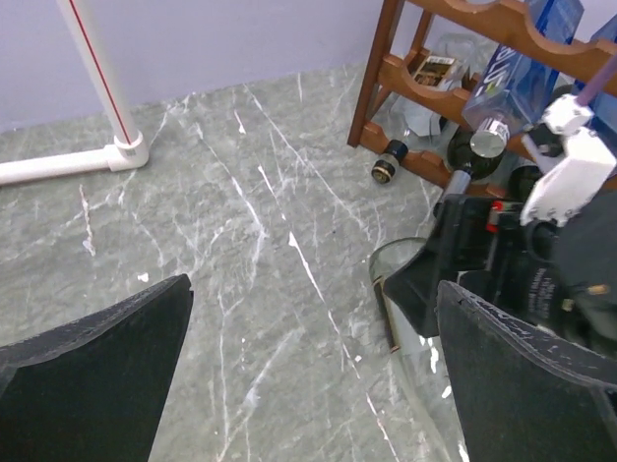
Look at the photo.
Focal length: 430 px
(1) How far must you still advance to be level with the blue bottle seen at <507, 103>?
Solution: ~29.2 centimetres
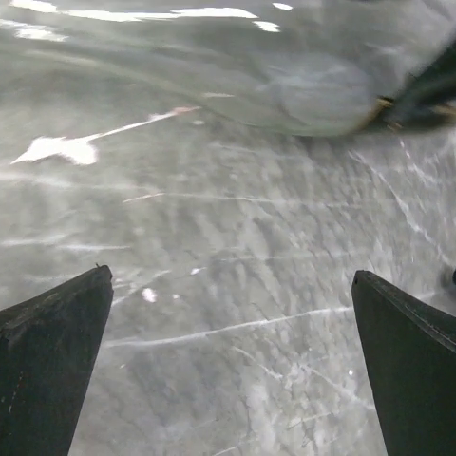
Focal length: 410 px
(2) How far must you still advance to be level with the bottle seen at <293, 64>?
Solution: ~16.4 centimetres
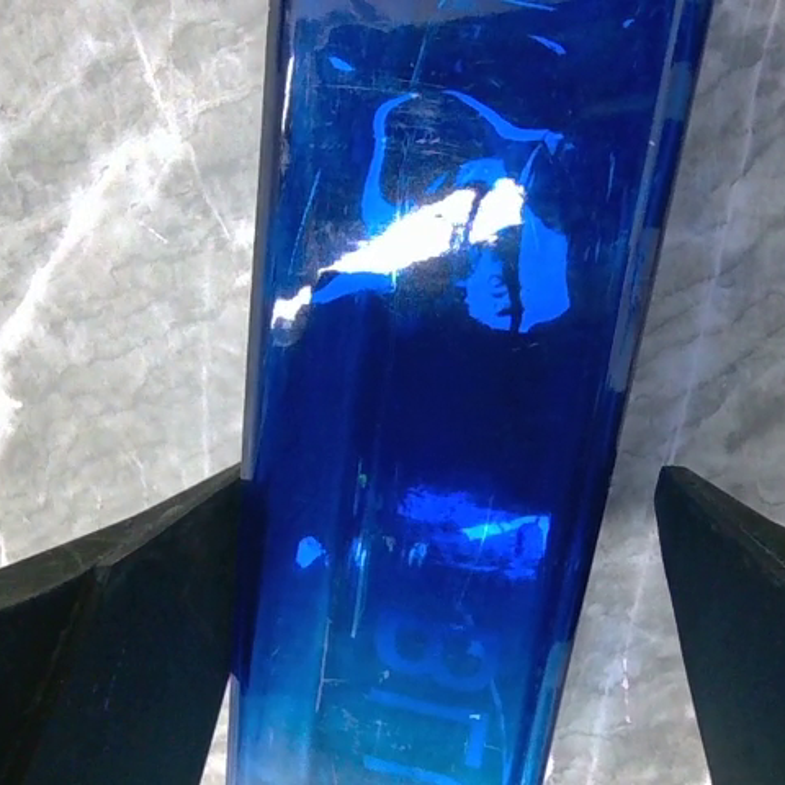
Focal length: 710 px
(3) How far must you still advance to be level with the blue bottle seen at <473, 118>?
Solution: ~1.6 centimetres
